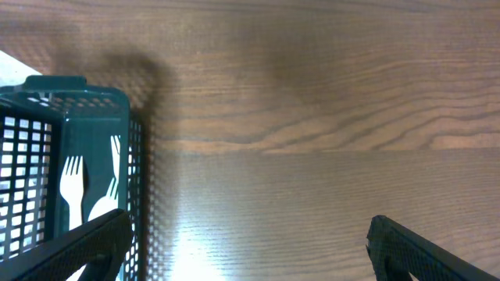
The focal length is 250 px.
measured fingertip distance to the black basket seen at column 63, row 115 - 31 centimetres
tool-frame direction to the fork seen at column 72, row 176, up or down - down
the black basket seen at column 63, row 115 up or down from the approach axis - down
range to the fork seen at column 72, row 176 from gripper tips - 29 centimetres
